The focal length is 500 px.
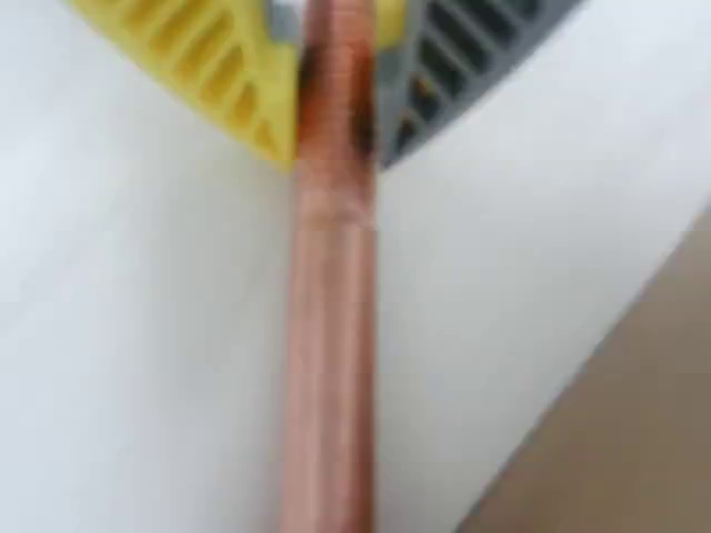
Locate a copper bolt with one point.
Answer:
[328, 332]

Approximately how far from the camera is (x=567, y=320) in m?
0.124

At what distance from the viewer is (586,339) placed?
123 millimetres

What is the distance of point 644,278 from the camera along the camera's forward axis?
11.9 cm

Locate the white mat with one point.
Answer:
[133, 332]

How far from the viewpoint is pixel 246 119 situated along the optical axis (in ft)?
0.309

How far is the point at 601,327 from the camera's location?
122mm

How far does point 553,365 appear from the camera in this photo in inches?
4.92
